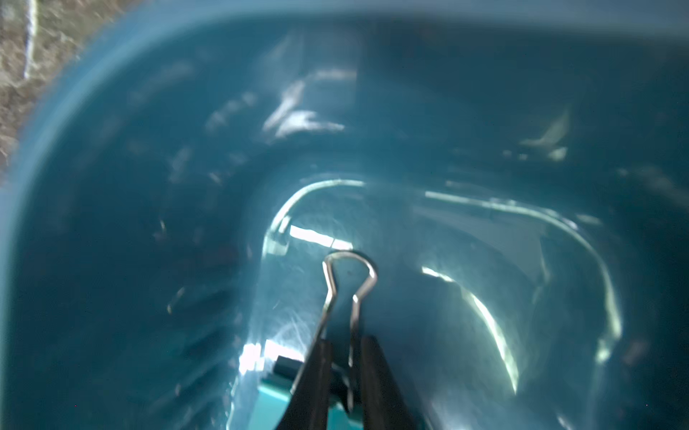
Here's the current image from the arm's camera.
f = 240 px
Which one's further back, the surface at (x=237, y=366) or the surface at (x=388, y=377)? The surface at (x=237, y=366)
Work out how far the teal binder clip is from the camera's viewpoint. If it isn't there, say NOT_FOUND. 3.9 inches
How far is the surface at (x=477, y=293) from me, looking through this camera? 3.5 inches
